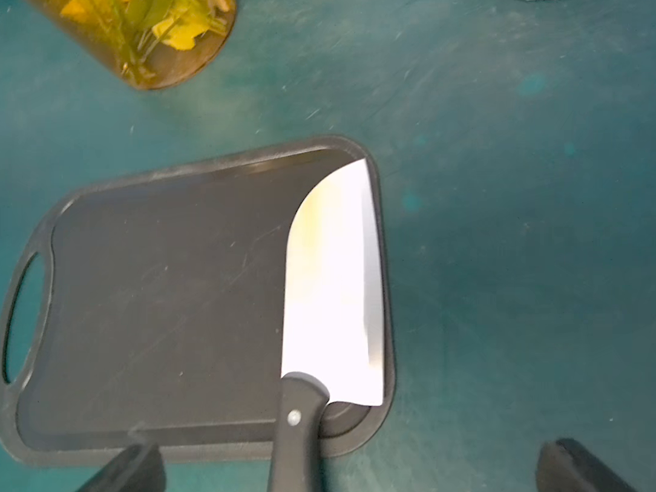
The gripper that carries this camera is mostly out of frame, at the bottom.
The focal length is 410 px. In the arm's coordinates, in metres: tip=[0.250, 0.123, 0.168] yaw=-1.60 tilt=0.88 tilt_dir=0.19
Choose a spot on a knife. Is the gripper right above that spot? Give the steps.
Knife: pixel (335, 334)
Where the gripper would land: (409, 448)
Gap right in the picture ≈ -0.044 m
Gap up in the picture ≈ 0.063 m
Picture right, in the arm's axes = (cos(yaw), sin(yaw)) = (cos(-1.60), sin(-1.60)) = (-0.029, -1.000)
Picture up, in the arm's axes = (-sin(yaw), cos(yaw)) = (1.000, -0.029)
Move = gap right × picture right + gap up × picture up = -0.044 × (-0.029, -1.000) + 0.063 × (1.000, -0.029) = (0.064, 0.042) m
New position = tip + move = (0.250, 0.123) + (0.064, 0.042) = (0.314, 0.165) m
Length of the move = √(0.064² + 0.042²) = 0.077 m
Lined up (within 0.02 m)? 0.077 ≥ 0.02, so no
